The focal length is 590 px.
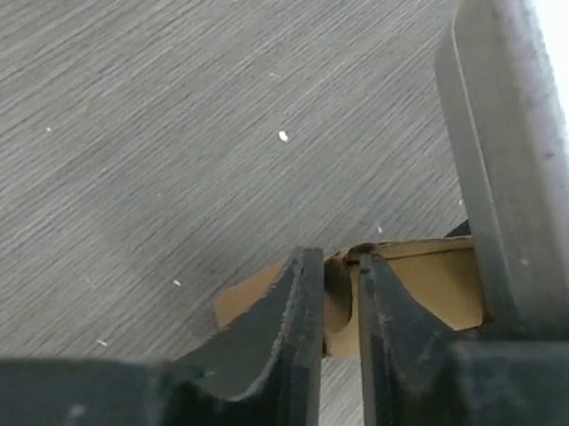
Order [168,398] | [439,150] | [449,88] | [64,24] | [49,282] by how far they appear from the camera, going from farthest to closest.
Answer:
[439,150] > [64,24] > [49,282] > [449,88] > [168,398]

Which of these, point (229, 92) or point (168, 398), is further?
point (229, 92)

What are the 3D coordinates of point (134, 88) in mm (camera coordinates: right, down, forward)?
(-62, -53, 251)

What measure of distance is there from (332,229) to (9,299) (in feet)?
0.423

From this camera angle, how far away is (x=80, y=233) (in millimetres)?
233

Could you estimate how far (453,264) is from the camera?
175 mm

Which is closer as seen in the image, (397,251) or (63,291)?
(397,251)

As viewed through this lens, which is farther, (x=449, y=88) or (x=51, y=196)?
(x=51, y=196)

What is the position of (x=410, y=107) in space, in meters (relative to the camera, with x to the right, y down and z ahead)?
(0.065, -0.054, 0.293)

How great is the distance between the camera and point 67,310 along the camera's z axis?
0.740 feet

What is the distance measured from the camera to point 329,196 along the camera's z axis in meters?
0.267

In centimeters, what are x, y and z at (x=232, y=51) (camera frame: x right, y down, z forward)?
(-2.3, -7.4, 26.9)

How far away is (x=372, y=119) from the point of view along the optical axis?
0.284 m

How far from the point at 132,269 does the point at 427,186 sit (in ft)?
0.468

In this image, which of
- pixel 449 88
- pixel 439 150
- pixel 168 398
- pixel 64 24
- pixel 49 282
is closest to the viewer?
pixel 168 398

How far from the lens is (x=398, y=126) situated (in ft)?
0.944

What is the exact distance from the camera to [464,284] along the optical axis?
0.175 meters

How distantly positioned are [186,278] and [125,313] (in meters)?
0.026

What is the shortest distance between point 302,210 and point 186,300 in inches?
2.50

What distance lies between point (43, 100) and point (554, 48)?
0.747 feet

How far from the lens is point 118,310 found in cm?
23.1

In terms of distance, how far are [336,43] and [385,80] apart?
3.1 cm

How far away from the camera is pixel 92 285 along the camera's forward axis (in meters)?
0.230
